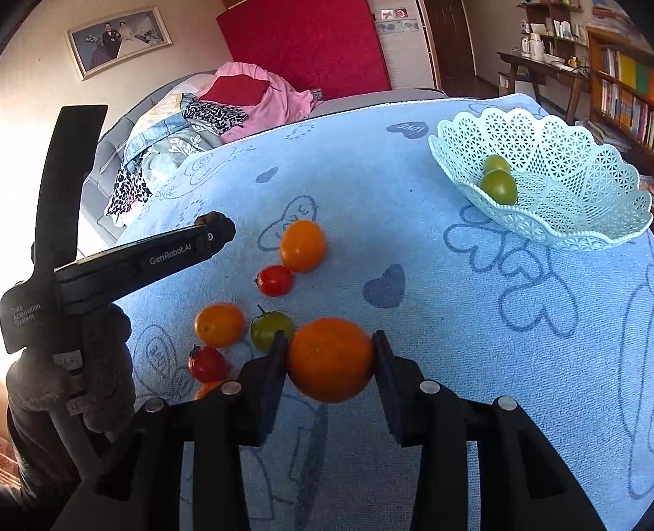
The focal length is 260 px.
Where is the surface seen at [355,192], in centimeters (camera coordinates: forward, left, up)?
(26.9, -2.9, 7.7)

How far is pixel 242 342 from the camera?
0.190 meters

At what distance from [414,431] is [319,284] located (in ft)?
0.494

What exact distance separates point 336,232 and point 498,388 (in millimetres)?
181

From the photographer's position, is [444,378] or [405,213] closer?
[444,378]

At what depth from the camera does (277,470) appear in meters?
0.122

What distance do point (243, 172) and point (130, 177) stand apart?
1393 mm

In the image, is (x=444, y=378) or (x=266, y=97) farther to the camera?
(x=266, y=97)

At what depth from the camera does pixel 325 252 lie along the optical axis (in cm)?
22.4

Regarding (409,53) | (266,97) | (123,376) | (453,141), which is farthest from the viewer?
(409,53)

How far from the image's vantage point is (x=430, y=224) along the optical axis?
0.211 metres

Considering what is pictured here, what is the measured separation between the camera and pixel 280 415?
14.6cm

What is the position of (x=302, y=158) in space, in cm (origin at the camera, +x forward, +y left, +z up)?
(35.8, 3.5, 15.4)

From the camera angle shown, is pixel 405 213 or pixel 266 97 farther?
pixel 266 97

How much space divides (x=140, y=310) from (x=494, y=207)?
0.345 m

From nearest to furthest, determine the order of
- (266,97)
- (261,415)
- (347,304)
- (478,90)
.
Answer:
1. (261,415)
2. (347,304)
3. (266,97)
4. (478,90)

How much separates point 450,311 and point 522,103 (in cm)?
48.2

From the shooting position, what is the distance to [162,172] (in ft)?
2.926

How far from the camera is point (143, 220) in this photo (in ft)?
1.321

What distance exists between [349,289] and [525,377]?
0.137 metres

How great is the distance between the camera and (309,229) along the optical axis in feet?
0.681

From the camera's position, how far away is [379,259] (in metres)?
0.204

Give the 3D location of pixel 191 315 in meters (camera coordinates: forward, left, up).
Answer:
(0.222, 0.128, -0.047)
